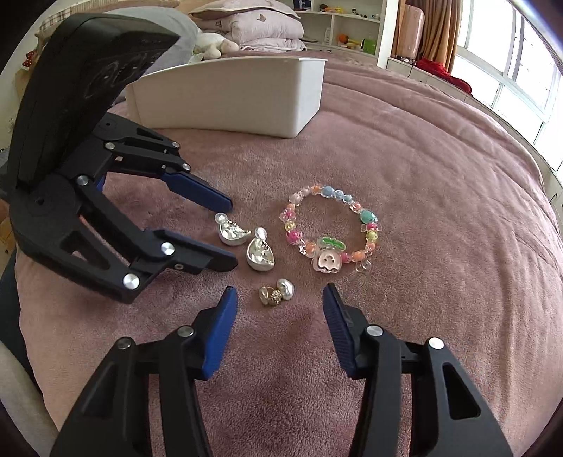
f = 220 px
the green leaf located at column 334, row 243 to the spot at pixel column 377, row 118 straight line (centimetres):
29
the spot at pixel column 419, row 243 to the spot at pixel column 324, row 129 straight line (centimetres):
19
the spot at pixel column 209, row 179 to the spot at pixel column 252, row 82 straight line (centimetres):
12
